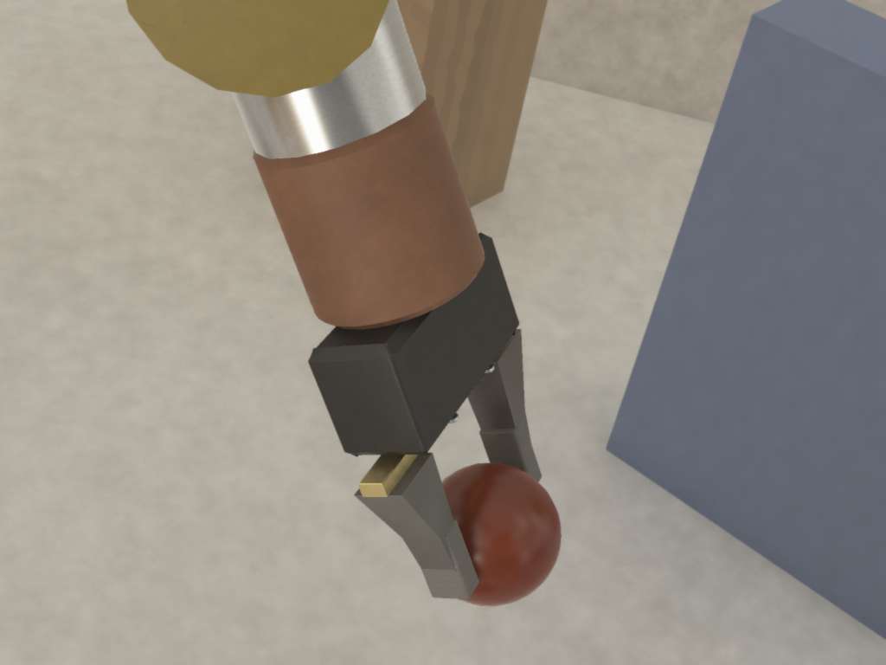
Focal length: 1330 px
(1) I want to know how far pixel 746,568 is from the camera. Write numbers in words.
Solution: eight feet
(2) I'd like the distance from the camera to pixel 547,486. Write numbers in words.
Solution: eight feet
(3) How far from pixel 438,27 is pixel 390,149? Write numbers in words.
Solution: seven feet
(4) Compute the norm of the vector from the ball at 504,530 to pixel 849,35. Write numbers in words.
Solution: five feet
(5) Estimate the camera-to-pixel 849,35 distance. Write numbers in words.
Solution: six feet
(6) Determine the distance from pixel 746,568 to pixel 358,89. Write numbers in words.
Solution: seven feet
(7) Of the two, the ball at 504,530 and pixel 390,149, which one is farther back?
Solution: the ball at 504,530
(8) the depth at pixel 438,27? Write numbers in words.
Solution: nine feet
